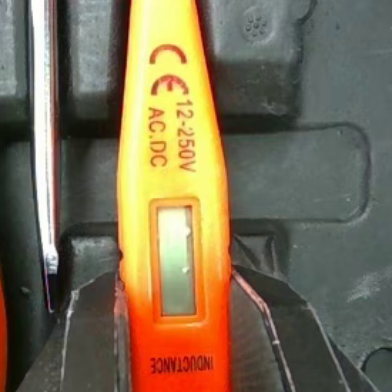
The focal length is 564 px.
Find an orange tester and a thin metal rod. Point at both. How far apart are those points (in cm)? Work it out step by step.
Orange tester: at (167, 116), depth ≈ 8.9 cm
Thin metal rod: at (45, 116), depth ≈ 9.8 cm
Difference across the image ≈ 2.1 cm
Depth difference = 9.8 − 8.9 = 0.9 cm
Total distance = √(difference across the image² + depth difference²) = √(2.1² + 0.9²) = 2.3 cm
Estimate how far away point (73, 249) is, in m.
0.10
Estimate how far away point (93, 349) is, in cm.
7.0
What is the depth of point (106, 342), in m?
0.07
